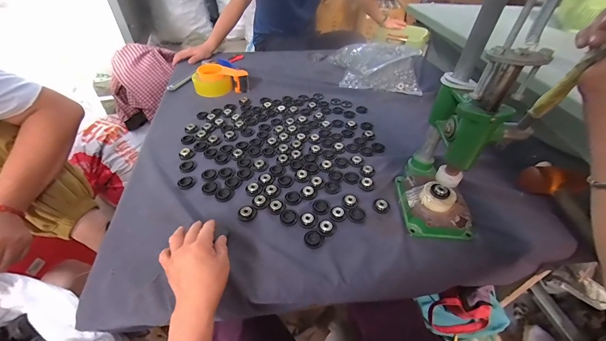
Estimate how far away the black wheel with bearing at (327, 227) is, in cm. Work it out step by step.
Opposite edges: (317, 227), (335, 227)
Real size ~ 3.3 cm
Size in the image = 335 - 317 = 18 px
Focal length ~ 260 px
Depth = focal length * real size / size in the image = 260 * 3.3 / 18 = 47.7 cm
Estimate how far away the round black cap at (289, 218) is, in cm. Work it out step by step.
Opposite edges: (279, 217), (297, 217)
Real size ~ 3.5 cm
Size in the image = 297 - 279 = 18 px
Depth = focal length * real size / size in the image = 260 * 3.5 / 18 = 50.6 cm
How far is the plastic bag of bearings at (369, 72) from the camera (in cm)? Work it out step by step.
Opposite edges: (328, 59), (413, 68)
Real size ~ 30.0 cm
Size in the image = sqrt((413 - 328)**2 + (68 - 59)**2) = 85 px
Depth = focal length * real size / size in the image = 260 * 30.0 / 85 = 91.8 cm
